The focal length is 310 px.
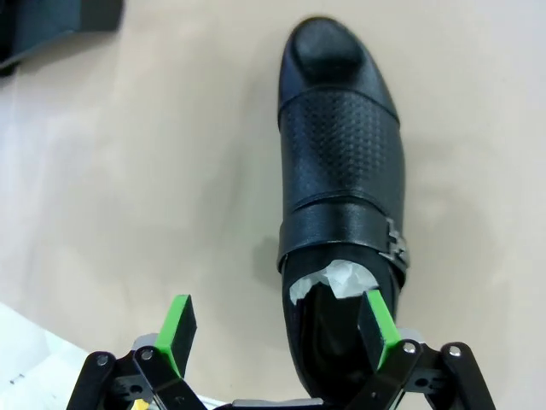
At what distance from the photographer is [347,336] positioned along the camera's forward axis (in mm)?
140

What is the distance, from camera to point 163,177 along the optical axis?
0.270 meters

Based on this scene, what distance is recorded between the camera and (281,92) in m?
0.207

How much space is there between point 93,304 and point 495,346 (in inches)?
17.32

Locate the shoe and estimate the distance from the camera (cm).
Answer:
(341,171), 16.8 cm

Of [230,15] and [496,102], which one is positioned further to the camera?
[230,15]

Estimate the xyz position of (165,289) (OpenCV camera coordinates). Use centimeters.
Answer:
(-10.6, 7.7, 28.8)

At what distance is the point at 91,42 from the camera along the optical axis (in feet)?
0.887

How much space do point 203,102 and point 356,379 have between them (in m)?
0.235

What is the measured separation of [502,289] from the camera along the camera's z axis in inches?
8.33

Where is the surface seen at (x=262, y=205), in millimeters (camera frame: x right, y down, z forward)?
(-9, -5, 252)

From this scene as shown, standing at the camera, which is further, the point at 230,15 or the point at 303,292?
the point at 230,15

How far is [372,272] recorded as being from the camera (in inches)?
5.80

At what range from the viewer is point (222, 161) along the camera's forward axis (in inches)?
10.01

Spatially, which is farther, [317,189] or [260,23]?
[260,23]

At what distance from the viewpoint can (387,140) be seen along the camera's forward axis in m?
0.183

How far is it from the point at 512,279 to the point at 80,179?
44.3cm

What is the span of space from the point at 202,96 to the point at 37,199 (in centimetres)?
27.2
